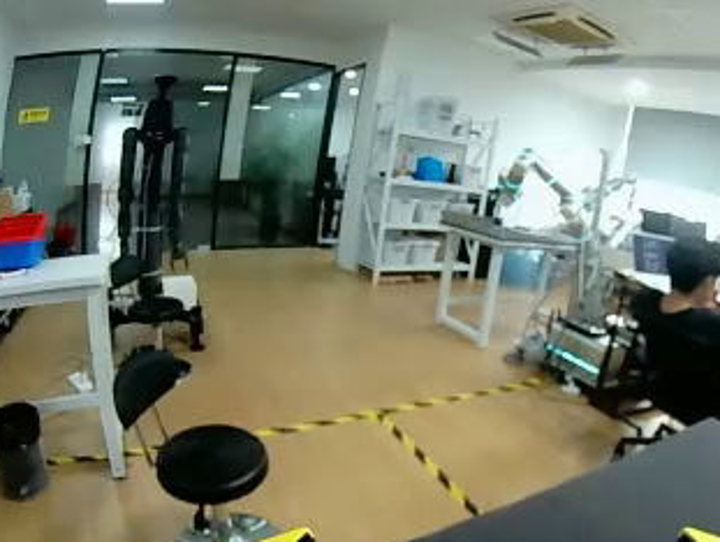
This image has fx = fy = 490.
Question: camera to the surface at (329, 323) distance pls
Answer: roughly 11.3 feet

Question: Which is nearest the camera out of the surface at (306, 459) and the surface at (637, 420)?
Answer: the surface at (306, 459)

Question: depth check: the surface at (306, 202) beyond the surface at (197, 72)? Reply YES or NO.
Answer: YES

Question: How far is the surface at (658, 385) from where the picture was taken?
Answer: roughly 4.9 feet

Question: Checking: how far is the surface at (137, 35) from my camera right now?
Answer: roughly 14.5 feet

